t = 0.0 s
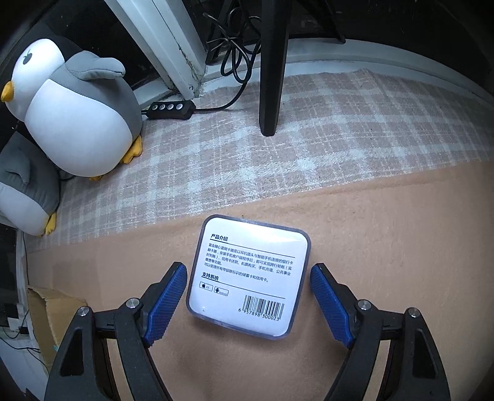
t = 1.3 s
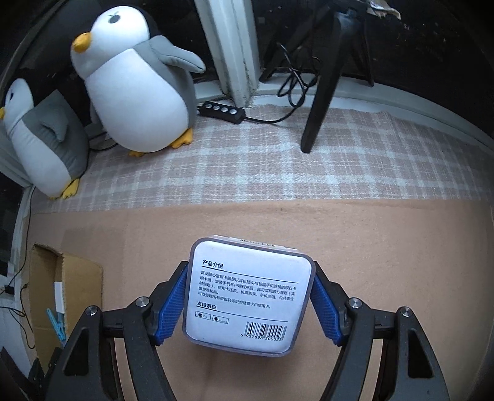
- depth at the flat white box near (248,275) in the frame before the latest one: 106 millimeters
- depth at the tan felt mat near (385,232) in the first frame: 117 millimeters
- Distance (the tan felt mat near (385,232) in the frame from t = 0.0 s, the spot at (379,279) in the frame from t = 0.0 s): 36 millimeters
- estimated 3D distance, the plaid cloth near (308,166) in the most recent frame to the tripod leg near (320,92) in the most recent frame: 81 millimeters
